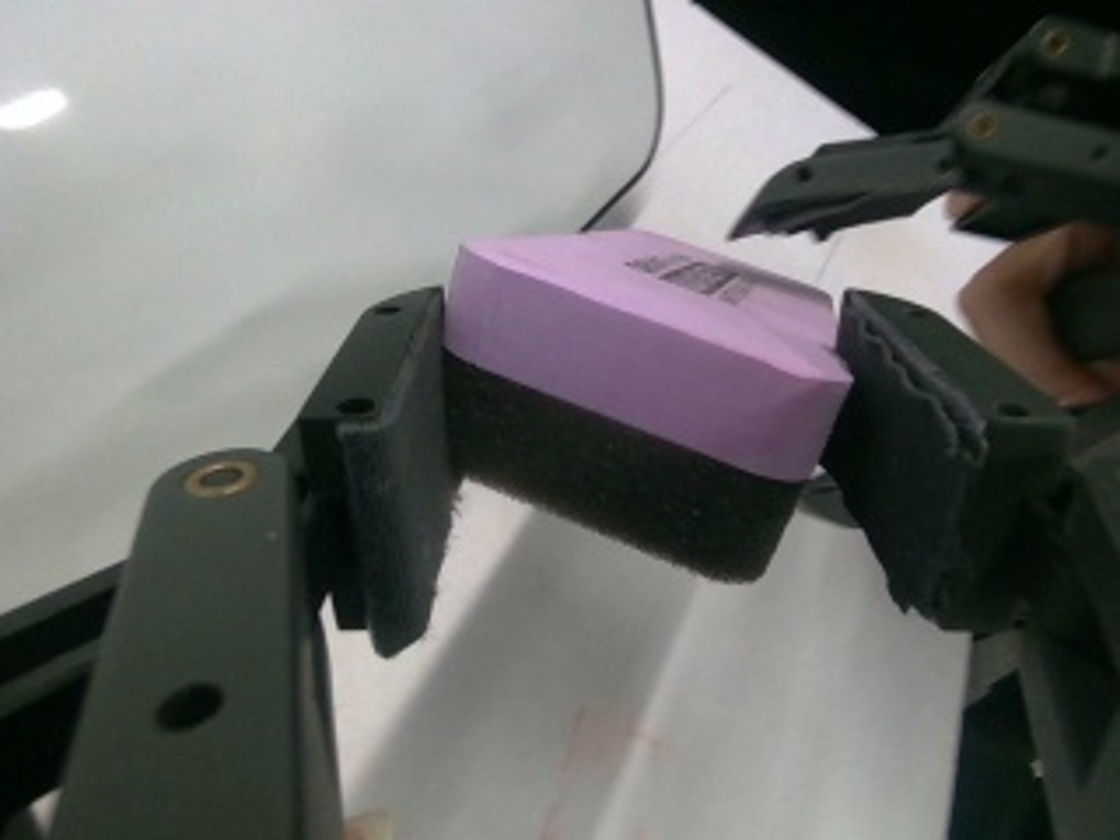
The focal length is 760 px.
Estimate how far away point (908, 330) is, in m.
0.10
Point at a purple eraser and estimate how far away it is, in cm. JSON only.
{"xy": [659, 334], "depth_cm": 9.7}
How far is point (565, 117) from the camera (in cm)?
24.2
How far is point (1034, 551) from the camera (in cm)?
7.8
